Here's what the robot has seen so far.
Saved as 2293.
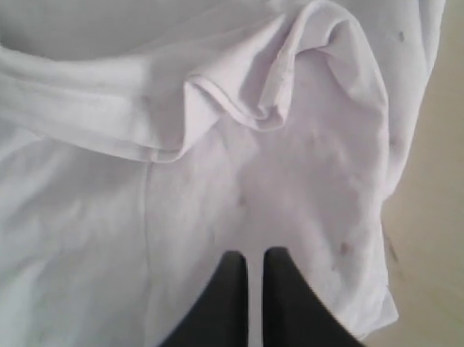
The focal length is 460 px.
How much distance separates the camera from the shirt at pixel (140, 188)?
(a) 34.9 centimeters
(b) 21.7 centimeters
(b)
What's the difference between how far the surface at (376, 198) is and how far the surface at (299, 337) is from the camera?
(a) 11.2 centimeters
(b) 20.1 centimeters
(a)
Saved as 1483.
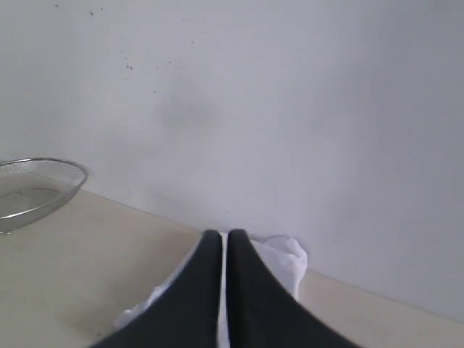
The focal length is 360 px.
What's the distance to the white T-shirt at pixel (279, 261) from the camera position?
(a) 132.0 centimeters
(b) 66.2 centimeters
(b)
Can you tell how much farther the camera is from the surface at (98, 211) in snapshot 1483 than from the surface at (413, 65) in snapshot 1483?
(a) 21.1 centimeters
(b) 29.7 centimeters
(b)
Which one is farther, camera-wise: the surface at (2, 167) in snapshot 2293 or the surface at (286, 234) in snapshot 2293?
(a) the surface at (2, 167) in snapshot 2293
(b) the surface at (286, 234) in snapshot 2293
(a)
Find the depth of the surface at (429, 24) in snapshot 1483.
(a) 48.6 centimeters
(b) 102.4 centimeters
(a)
